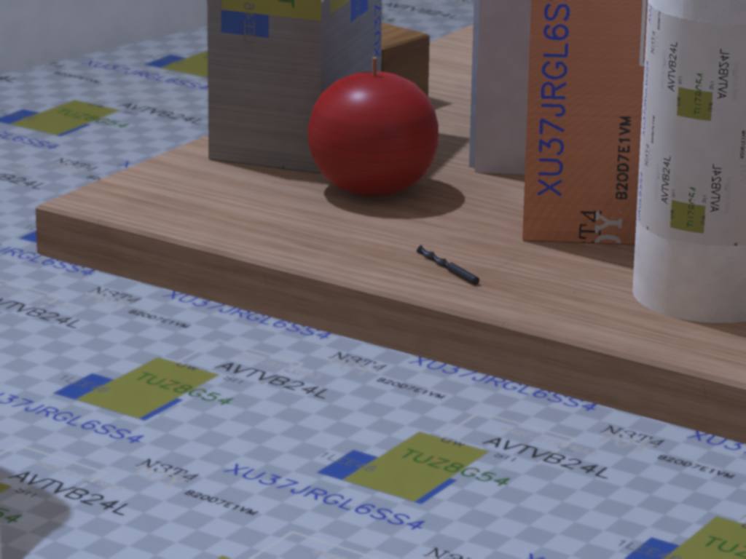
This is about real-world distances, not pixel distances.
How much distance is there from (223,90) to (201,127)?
2503 millimetres

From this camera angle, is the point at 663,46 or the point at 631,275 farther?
the point at 631,275

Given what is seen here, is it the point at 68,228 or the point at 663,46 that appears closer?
the point at 663,46

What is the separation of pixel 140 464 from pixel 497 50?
1.472 m

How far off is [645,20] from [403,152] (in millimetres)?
157

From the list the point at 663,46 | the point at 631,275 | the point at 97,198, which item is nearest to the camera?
the point at 663,46

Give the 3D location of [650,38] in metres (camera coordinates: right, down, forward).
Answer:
(0.133, -0.115, 1.252)

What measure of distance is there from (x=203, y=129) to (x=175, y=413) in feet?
3.453

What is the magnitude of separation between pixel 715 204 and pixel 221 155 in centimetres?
34.7

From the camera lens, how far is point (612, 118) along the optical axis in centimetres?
134.9

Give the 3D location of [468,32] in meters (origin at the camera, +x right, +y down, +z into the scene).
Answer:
(0.064, -0.165, 1.751)

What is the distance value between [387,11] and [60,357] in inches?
64.16

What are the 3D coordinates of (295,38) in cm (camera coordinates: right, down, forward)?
(-4.3, -13.4, 144.9)

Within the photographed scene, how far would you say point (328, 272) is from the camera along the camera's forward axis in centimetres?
133.0

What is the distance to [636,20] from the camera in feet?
4.361

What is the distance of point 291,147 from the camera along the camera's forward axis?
1473mm

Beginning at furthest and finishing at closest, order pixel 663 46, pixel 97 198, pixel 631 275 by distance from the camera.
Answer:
pixel 97 198 → pixel 631 275 → pixel 663 46

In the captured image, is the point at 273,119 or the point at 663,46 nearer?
the point at 663,46

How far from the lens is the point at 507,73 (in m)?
1.458

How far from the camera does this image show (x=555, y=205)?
4.488 feet

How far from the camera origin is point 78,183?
12.195 feet

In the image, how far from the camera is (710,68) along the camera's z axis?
4.031 feet

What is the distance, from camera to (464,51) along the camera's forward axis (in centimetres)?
170.9
